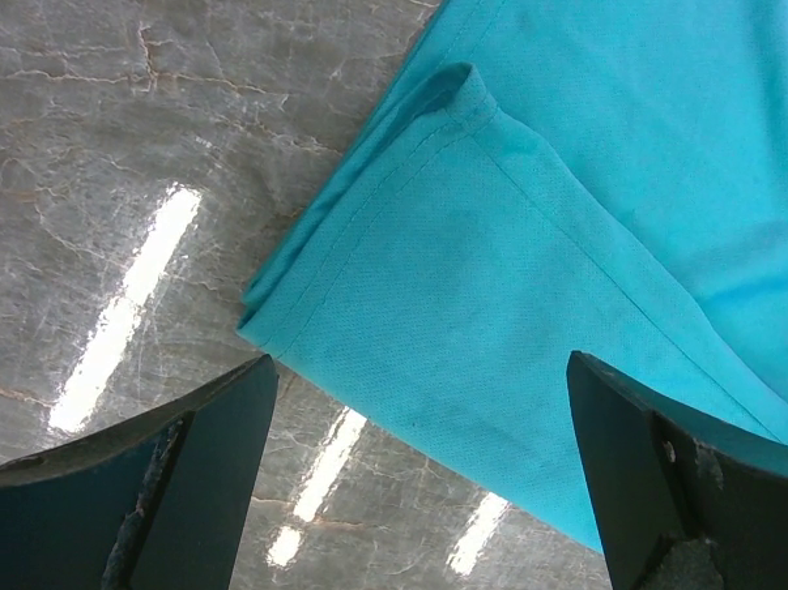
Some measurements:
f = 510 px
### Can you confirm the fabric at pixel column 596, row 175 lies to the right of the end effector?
Yes.

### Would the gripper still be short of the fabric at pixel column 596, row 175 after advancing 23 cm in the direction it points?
No.

